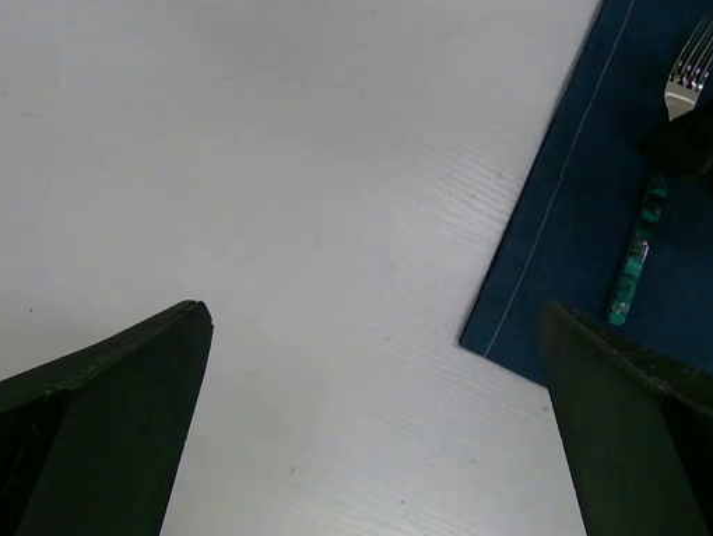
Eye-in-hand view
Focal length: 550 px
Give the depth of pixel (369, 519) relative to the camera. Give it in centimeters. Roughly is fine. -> 34 cm
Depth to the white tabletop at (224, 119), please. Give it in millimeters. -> 343 mm
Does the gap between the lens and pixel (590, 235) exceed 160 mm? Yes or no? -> yes
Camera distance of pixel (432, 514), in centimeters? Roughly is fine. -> 34 cm
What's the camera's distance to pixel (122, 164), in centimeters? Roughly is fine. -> 34 cm
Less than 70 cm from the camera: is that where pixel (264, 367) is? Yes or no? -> yes
